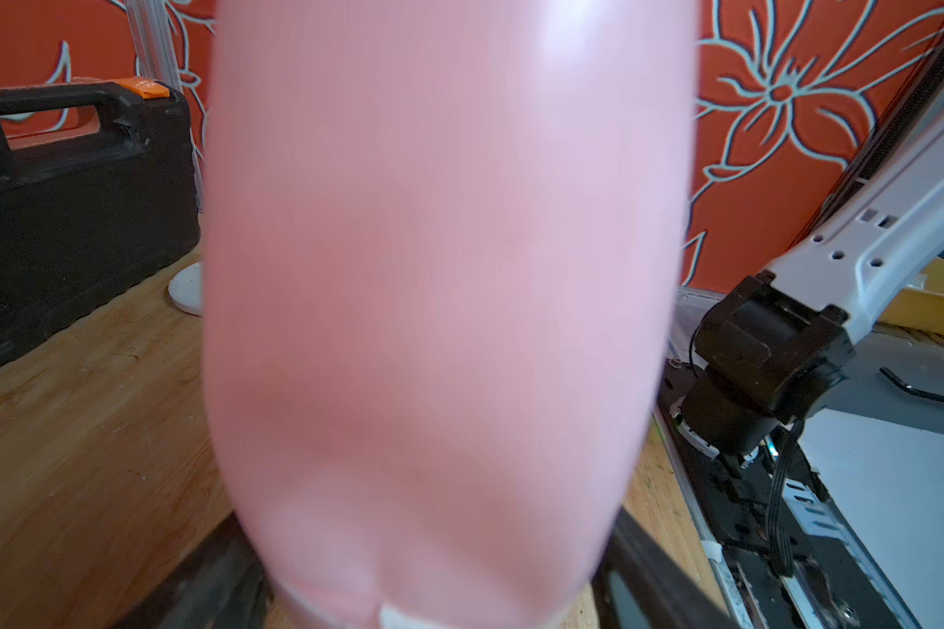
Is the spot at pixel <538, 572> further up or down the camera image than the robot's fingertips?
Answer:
Down.
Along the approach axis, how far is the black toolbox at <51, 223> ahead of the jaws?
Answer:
About 24.2 cm.
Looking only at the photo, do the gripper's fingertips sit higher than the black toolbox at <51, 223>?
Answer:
Nope.
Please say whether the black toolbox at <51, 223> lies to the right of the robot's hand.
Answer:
Nope.
